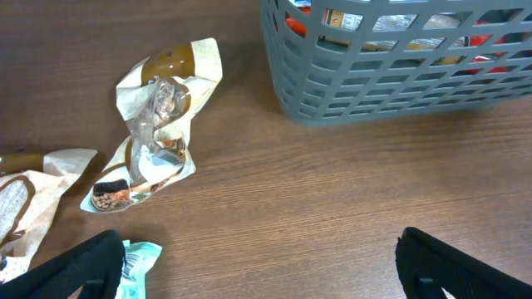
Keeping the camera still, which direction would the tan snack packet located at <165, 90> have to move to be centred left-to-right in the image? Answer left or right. right
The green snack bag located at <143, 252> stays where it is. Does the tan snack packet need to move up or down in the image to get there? down
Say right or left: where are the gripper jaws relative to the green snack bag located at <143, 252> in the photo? right
